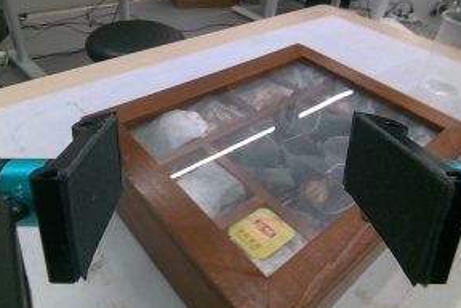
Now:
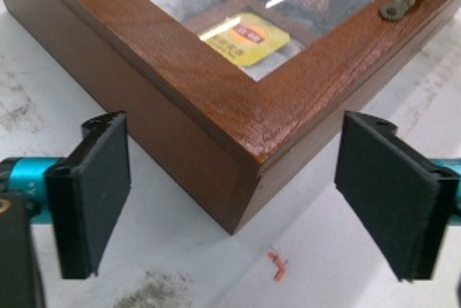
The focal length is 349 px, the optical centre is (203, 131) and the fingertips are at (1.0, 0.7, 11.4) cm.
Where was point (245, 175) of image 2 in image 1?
out of view
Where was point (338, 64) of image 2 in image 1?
[330, 256]
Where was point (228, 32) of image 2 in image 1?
[250, 227]
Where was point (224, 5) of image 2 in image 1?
[249, 201]
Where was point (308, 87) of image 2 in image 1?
[306, 278]
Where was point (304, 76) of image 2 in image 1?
[305, 268]
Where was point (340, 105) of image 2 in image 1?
[329, 292]
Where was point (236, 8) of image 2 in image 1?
[257, 204]
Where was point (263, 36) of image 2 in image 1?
[275, 230]
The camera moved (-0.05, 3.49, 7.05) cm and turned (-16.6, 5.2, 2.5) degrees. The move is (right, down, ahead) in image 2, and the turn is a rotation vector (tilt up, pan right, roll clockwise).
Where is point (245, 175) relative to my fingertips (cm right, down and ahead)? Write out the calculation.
In image 1: out of view, so can't triangulate
Estimated depth ≈ 10.9 cm
Right of the camera = (x - centre x) × depth / focal length = (245 - 203) × 10.9 / 349 = 1.3 cm
Down from the camera = (y - centre y) × depth / focal length = (175 - 131) × 10.9 / 349 = 1.4 cm
Offset = (right, down, depth) - fingertips = (1.3, 1.4, 10.9) - (1.0, 0.7, 11.4) = (0.3, 0.7, -0.5) cm
Between the fingers? yes
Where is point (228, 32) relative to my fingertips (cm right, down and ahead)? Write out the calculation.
In image 1: (250, 227)
Lens distortion: small
With the camera's turn undone = (250, 227) rotated by (16.6, -5.2, -2.5) degrees = (219, 122)
Parallax in y = 122 - 32 = 90 px
Pixels from centre = 122 - 131 = -9 px
Depth = (focal length × move down - pixels from centre × move ahead) / parallax = (349 × 3.49 - (-9) × 7.05) / 90 = (1218.01 - (-63.45)) / 90 = 1281.46 / 90 = 14.2 cm
Right of the camera = (x - centre x) × depth / focal length = (228 - 203) × 14.2 / 349 = 1.0 cm
Down from the camera = (y - centre y) × depth / focal length = (32 - 131) × 14.2 / 349 = -4.0 cm
Offset = (right, down, depth) - fingertips = (1.0, -4.0, 14.2) - (1.0, 0.7, 11.4) = (0.0, -4.7, 2.8) cm
Between the fingers? no
